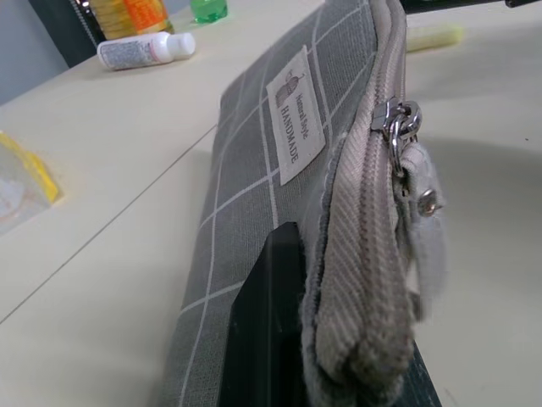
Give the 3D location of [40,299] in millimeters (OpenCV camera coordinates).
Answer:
(-131, 54, 187)

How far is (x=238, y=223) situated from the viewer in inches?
5.16

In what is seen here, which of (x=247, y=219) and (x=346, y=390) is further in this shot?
(x=247, y=219)

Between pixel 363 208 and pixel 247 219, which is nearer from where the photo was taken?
pixel 363 208

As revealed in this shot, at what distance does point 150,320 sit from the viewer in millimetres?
157

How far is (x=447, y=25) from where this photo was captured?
0.30 metres

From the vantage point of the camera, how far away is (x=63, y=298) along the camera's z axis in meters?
0.18

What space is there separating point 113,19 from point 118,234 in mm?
404

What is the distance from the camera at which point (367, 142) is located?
72 millimetres

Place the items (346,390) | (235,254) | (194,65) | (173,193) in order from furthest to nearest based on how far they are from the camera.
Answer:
(194,65), (173,193), (235,254), (346,390)

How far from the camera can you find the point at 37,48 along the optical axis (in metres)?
0.78

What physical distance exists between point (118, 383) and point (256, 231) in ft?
0.29

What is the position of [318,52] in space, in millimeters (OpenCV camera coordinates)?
(18, -58, 128)

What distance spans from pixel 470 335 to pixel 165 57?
0.46 metres

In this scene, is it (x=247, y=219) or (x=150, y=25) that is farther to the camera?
(x=150, y=25)

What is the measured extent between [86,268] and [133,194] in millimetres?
65

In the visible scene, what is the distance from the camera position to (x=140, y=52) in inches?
17.46

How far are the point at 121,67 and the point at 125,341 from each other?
432 millimetres

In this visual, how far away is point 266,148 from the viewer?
0.14m

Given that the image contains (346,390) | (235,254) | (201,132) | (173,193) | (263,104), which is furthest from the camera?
(201,132)

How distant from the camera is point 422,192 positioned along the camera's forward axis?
0.244 feet

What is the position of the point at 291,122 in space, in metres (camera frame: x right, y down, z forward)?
(0.008, -0.031, 0.127)

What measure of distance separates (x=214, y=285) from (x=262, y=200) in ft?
0.12
